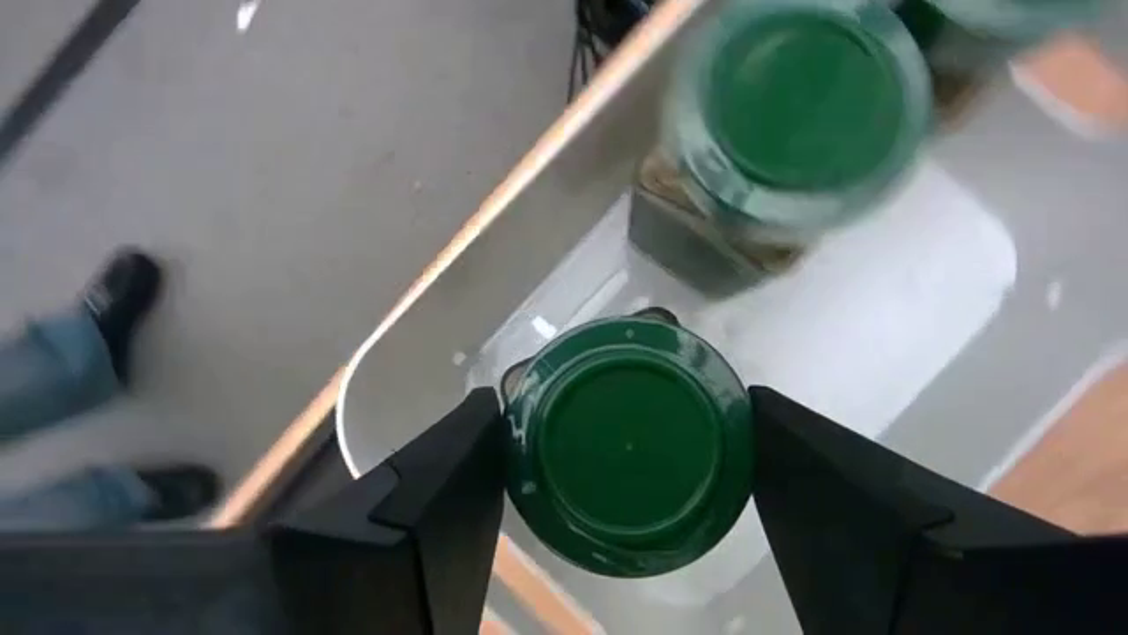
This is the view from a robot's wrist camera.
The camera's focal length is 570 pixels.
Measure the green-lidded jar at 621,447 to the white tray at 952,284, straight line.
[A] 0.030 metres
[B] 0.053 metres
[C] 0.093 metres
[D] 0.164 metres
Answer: D
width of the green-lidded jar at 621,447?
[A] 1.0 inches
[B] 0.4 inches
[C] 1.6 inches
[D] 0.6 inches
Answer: C
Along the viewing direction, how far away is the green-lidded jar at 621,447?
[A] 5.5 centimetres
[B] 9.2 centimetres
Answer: B
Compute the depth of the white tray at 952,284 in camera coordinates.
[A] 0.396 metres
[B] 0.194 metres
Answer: B
